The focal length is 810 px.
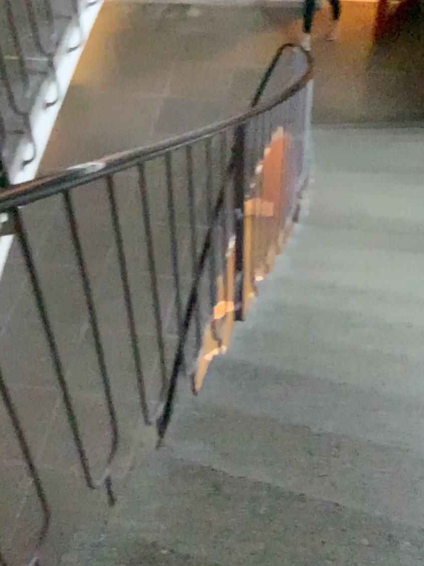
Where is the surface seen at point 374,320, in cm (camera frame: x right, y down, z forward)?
(63, 14, 316)

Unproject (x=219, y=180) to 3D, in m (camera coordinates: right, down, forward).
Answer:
(0.02, -0.32, 2.50)

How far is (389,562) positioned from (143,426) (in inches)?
26.8

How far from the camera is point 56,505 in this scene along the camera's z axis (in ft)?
5.34

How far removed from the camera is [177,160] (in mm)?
2026

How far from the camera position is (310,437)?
87.7 inches

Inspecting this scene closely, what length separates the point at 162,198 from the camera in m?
1.90

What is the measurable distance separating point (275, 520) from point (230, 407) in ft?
1.83

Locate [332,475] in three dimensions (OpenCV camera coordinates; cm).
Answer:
(31, 49, 207)

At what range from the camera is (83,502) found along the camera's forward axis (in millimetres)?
1702

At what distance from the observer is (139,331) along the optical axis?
6.20ft

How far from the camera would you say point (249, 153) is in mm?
3142

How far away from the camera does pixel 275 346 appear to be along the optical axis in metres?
2.82

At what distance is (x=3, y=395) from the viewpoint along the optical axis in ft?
4.59
